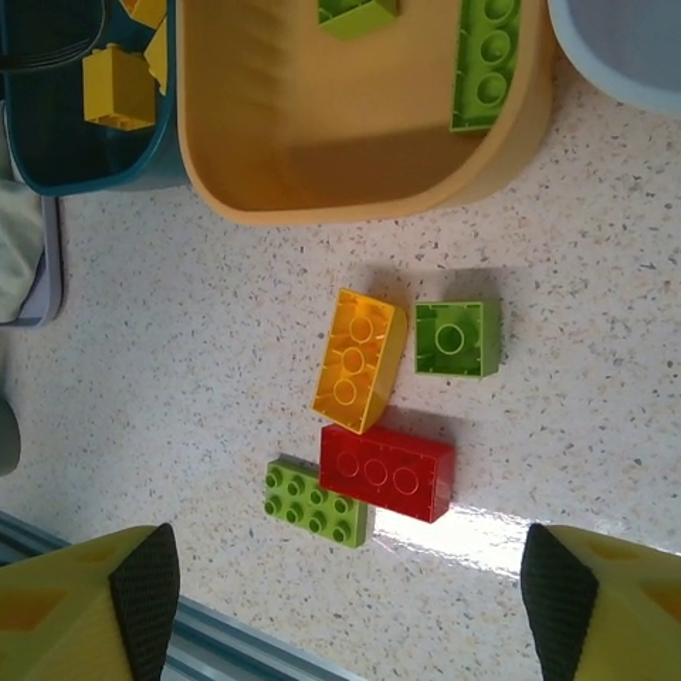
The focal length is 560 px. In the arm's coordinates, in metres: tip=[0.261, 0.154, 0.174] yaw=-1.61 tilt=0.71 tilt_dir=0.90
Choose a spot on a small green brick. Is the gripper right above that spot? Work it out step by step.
Small green brick: pixel (300, 502)
Spot straight below the gripper: (576, 407)
Gap right in the image ≈ -0.142 m
Gap up in the image ≈ -0.065 m
Image right, in the arm's axes = (cos(yaw), sin(yaw)) = (cos(-1.61), sin(-1.61)) = (-0.039, -0.999)
Image up, in the arm's axes = (-sin(yaw), cos(yaw)) = (0.999, -0.039)
Move = gap right × image right + gap up × image up = -0.142 × (-0.039, -0.999) + (-0.065) × (0.999, -0.039) = (-0.059, 0.144) m
Target = tip + move = (0.261, 0.154) + (-0.059, 0.144) = (0.202, 0.298) m
Length of the move = √((-0.059)² + 0.144²) = 0.156 m
Lined up (within 0.02 m)? 0.156 ≥ 0.02, so no
